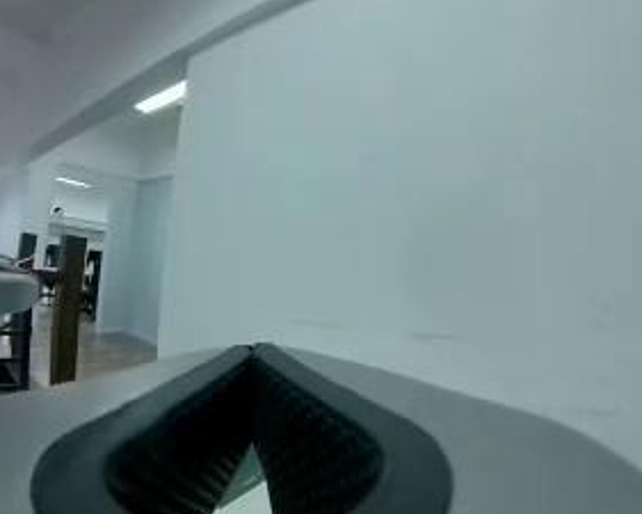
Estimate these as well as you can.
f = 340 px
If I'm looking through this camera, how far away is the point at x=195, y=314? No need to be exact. Close to 47 in.
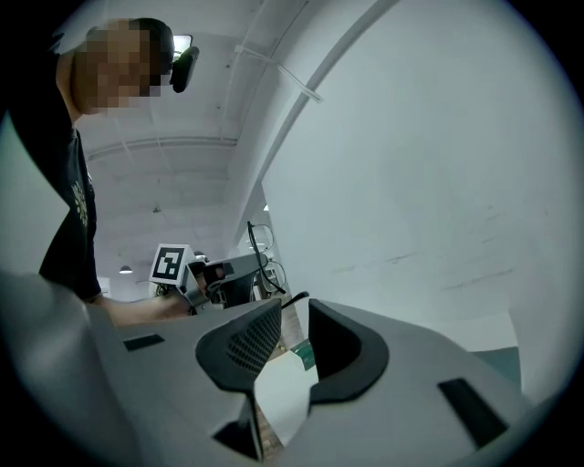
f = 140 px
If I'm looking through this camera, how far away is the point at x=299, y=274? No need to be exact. Close to 43 in.
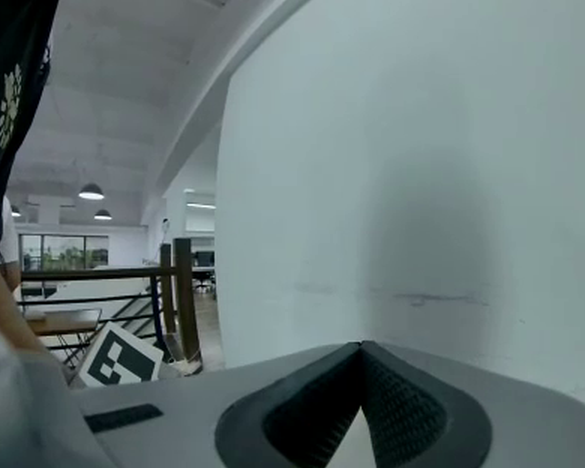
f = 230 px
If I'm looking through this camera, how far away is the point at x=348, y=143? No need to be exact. Close to 19 in.
